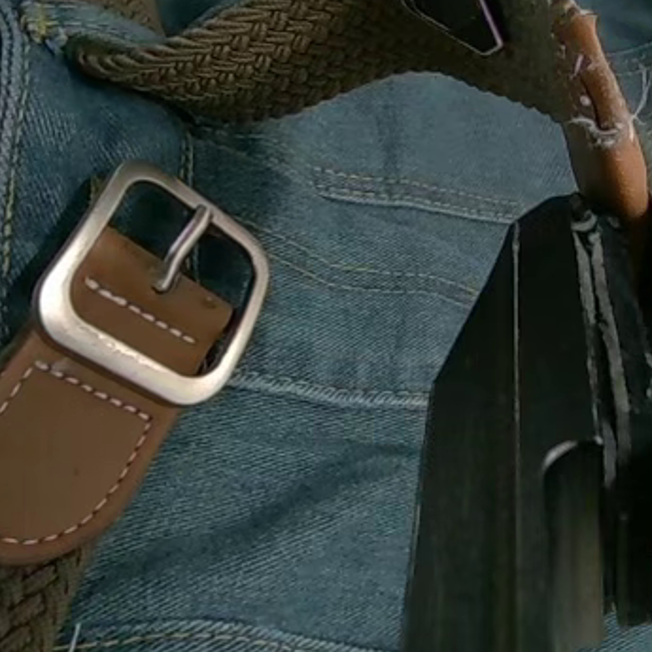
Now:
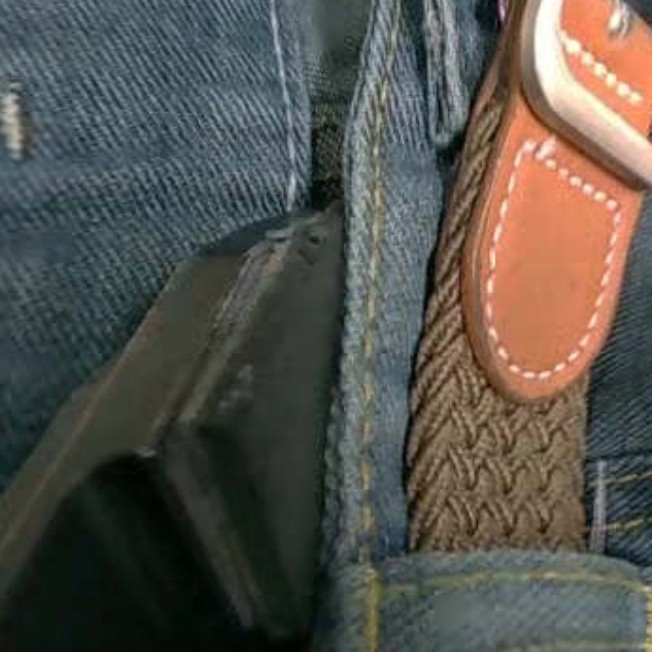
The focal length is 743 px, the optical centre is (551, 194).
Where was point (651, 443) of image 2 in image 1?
[139, 615]
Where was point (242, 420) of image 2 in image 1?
on the gripper
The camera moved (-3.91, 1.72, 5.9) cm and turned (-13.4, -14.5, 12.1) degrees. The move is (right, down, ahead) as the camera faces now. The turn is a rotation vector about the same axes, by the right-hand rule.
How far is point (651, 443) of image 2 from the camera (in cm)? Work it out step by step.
In image 1: (139, 615)
Lens distortion: too large to triangulate
Depth by eye ≈ 10.8 cm
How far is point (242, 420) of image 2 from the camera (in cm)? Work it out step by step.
In image 1: it moves with the camera, so can't triangulate
Depth by eye ≈ 6.2 cm
